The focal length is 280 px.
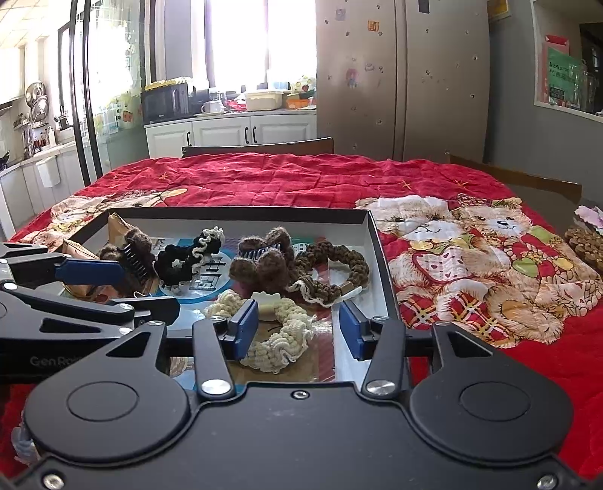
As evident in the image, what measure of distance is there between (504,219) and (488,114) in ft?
4.275

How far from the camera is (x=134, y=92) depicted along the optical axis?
5.878 ft

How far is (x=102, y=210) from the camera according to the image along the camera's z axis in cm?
41.0

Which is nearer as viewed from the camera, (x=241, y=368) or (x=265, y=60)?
(x=241, y=368)

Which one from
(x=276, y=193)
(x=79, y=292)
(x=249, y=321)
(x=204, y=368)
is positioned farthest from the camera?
(x=276, y=193)

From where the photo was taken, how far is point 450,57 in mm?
1033

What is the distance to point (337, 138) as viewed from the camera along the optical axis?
135.1 centimetres

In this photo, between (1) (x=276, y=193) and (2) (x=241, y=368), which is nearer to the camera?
(2) (x=241, y=368)

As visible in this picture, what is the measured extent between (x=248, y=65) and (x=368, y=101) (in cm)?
128.8

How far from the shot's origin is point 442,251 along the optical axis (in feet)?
0.868

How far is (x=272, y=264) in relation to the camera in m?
0.198

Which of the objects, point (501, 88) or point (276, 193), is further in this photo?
point (501, 88)

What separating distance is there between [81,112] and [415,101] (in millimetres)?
2026

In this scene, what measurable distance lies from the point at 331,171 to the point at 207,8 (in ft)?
7.777

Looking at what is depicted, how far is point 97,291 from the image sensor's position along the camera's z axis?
0.210 metres

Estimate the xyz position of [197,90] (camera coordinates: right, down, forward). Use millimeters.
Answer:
(-765, -1099, 1804)

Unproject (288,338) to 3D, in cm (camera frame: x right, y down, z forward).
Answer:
(-0.7, 5.8, 15.5)

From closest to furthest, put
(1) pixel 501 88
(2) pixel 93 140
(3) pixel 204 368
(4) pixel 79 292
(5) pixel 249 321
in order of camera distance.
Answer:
(3) pixel 204 368
(5) pixel 249 321
(4) pixel 79 292
(1) pixel 501 88
(2) pixel 93 140

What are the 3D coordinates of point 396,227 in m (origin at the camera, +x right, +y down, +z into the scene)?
(0.115, -0.011, 0.320)

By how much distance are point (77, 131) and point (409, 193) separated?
197.1cm

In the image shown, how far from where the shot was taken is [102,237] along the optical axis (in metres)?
0.287

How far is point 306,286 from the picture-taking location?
199mm

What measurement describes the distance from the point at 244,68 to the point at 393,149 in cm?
148.1
